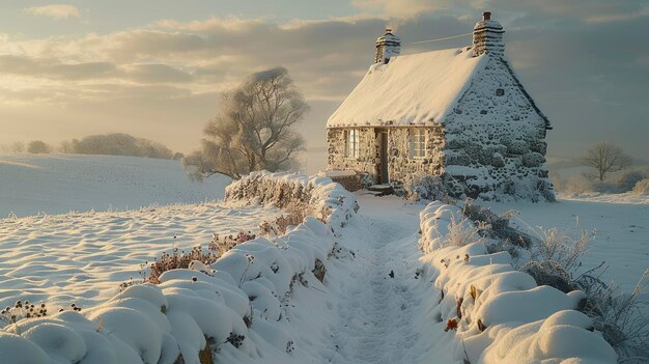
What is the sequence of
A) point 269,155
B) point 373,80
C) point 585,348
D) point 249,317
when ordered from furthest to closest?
1. point 269,155
2. point 373,80
3. point 249,317
4. point 585,348

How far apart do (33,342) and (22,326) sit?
40cm

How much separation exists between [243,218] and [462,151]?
9549 millimetres

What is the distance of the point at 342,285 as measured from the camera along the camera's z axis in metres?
8.08

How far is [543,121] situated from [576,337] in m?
19.5

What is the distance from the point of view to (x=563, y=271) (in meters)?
6.50

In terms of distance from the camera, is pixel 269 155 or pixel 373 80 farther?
pixel 269 155

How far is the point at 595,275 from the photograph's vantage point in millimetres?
8602

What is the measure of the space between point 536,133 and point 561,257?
14.4 m

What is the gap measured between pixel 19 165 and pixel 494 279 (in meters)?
40.9

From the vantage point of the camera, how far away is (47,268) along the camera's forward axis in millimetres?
8219

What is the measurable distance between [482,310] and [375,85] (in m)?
21.6

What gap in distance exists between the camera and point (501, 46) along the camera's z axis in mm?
20469

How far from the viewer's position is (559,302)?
4461 mm

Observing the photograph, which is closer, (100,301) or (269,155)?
(100,301)

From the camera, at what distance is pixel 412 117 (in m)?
20.2

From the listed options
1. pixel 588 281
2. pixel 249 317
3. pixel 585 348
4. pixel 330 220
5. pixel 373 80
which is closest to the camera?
pixel 585 348

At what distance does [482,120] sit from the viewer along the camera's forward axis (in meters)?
20.0

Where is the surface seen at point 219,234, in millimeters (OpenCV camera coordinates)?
(-2491, 1252, 11656)

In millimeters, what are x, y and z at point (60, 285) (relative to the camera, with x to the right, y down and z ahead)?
(-3811, 1498, 7113)

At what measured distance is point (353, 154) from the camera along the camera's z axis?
24.1 m

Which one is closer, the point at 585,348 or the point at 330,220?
the point at 585,348

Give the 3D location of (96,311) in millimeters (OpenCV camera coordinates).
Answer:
(-1670, 951, 3613)
